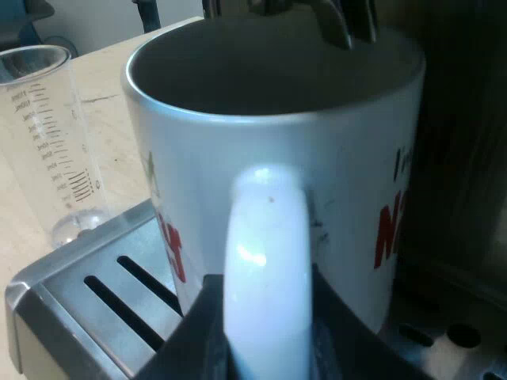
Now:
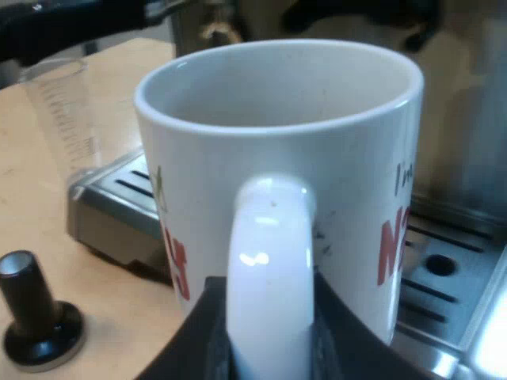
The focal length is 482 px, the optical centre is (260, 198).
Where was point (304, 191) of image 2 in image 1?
moved
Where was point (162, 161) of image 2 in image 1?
moved
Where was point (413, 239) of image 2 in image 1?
out of view
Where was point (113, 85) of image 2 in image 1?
hidden
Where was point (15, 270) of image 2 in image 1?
out of view
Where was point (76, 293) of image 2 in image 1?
out of view
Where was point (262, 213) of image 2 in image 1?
moved
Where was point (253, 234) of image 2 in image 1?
moved
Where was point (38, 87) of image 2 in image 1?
[4, 87]
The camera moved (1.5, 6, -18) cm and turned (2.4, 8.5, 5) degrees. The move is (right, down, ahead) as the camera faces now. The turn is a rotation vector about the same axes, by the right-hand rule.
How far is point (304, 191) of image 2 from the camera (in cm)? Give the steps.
Match in image 1: it moved, so can't triangulate
Depth ≈ 11.6 cm
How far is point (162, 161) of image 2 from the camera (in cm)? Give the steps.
Match in image 1: it moved, so can't triangulate
Depth ≈ 13.1 cm
